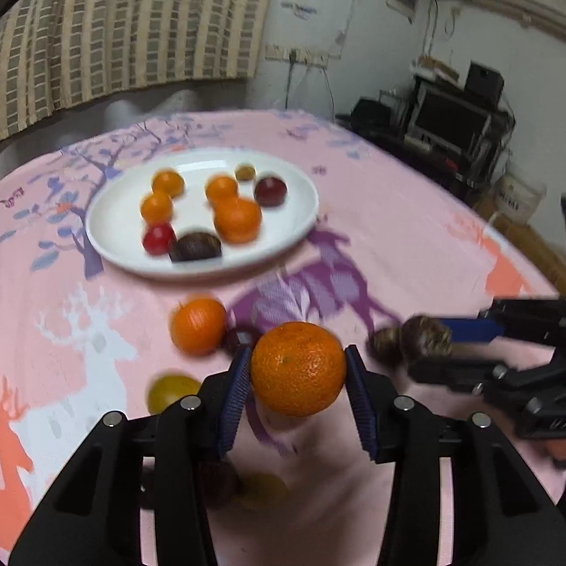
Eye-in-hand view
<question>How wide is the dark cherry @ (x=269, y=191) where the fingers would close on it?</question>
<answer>The width across the dark cherry @ (x=269, y=191) works out to 3.7cm.</answer>
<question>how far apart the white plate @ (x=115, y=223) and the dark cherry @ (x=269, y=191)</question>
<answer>The 3D distance between the white plate @ (x=115, y=223) and the dark cherry @ (x=269, y=191) comes to 17.7cm.</answer>
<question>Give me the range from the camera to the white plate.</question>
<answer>From the viewpoint of this photo, the white plate is 23.8cm away.</answer>
